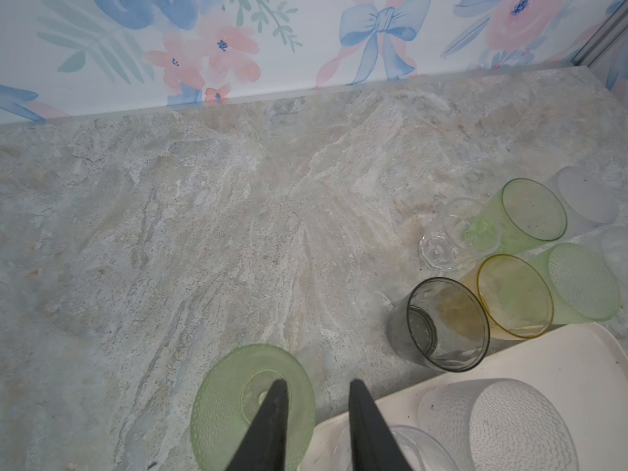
**Question:** how far between the surface at [148, 122] and the surface at [260, 313]
**Answer:** 29.9 centimetres

**Question:** What is the direct line distance between the surface at [398, 259] and the surface at [499, 405]?
**Answer:** 17.3 centimetres

**Question:** quick q: the surface at [398, 259] under 60 centimetres from the cam? (yes/no)
**Answer:** yes

**Question:** The surface at [203, 17] from the surface at [130, 277], distance?
**Answer:** 30.8 centimetres

**Question:** Of the surface at [499, 405] and the surface at [260, 313], which lies nearer to the camera?
**Answer:** the surface at [499, 405]

**Question:** Please report the distance between the lens and the surface at [148, 122].
**Answer:** 38.0 centimetres

**Question:** What is the distance between the camera and the surface at [130, 277]?
**Answer:** 29.4 centimetres

